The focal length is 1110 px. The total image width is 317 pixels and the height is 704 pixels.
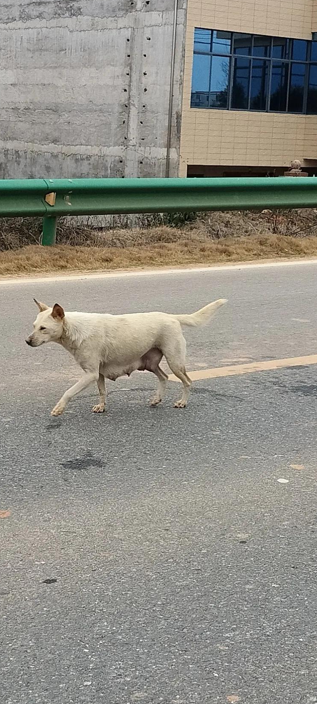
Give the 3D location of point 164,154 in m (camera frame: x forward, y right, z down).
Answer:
(29.58, 0.15, -5.27)

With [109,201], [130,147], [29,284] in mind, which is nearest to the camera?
[29,284]

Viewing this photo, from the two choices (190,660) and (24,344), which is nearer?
(190,660)

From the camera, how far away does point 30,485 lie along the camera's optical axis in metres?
5.02

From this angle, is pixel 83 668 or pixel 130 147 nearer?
pixel 83 668

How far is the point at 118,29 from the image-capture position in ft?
103

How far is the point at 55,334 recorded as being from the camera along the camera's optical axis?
20.1 feet

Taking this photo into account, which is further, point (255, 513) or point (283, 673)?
point (255, 513)

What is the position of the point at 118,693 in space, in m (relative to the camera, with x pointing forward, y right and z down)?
(3.28, -0.12, 0.99)

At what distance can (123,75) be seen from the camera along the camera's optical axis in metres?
31.3

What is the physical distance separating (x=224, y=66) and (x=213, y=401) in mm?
24675

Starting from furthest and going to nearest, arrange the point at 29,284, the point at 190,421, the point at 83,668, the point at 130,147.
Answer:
the point at 130,147 > the point at 29,284 > the point at 190,421 > the point at 83,668

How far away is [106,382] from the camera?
23.7 feet

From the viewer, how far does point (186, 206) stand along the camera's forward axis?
13.1 meters

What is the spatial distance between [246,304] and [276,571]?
5699 mm

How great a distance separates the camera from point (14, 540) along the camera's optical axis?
14.4 ft

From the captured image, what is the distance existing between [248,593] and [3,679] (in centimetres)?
100

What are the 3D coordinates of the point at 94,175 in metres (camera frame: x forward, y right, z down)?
(32.55, -1.87, -5.18)

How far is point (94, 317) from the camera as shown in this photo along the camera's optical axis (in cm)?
628

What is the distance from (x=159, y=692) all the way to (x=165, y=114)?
2730 centimetres

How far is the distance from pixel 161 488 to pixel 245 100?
26601 millimetres

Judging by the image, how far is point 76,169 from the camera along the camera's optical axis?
3346cm

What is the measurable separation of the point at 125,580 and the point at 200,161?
26174 millimetres
